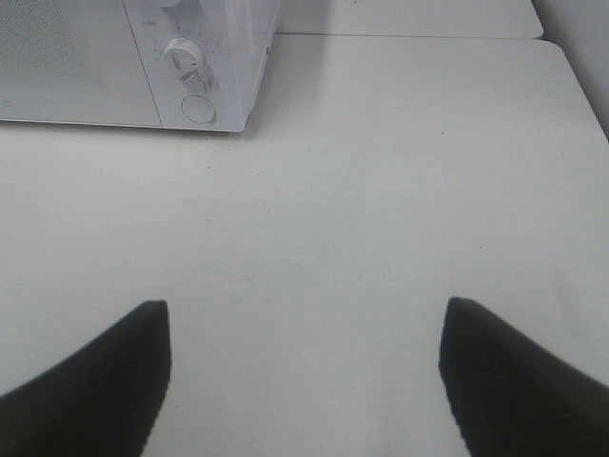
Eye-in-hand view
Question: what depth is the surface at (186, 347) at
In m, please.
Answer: 0.377 m.

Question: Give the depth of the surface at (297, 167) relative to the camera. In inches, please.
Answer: 20.2 in.

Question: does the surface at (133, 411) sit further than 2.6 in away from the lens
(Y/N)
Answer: Y.

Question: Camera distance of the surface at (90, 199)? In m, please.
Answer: 0.490 m.

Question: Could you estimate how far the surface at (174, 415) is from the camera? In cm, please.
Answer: 34.2 cm.

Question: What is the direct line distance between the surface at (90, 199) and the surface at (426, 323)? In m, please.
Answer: 0.349 m.

